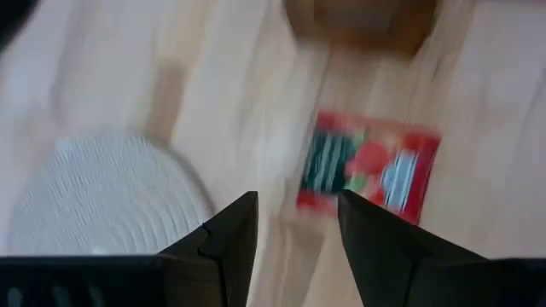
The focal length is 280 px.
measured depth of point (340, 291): 17.7 centimeters
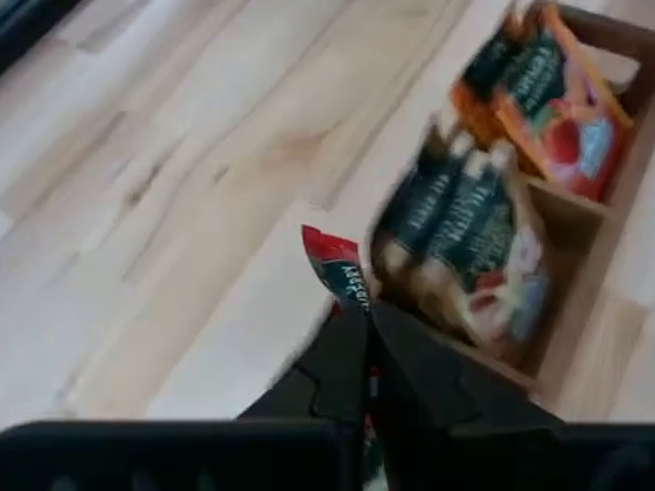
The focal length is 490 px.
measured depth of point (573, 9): 21.4 centimeters
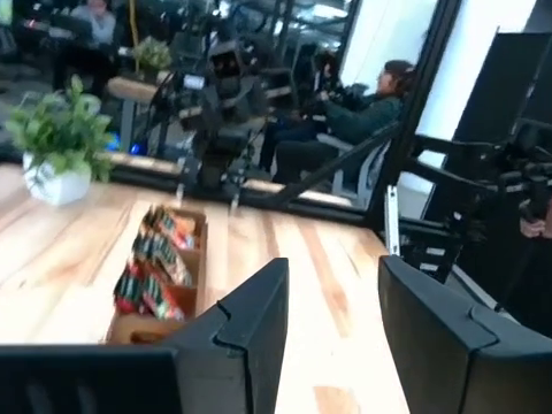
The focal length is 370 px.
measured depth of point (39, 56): 368.0 centimeters
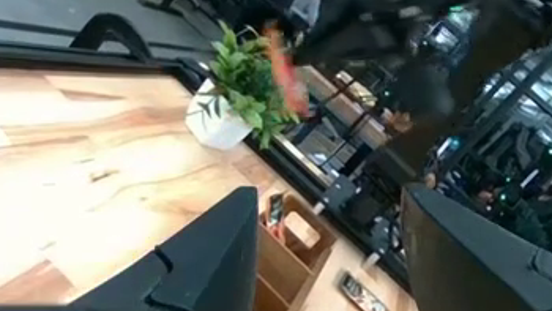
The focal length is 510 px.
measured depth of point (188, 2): 373.9 centimeters
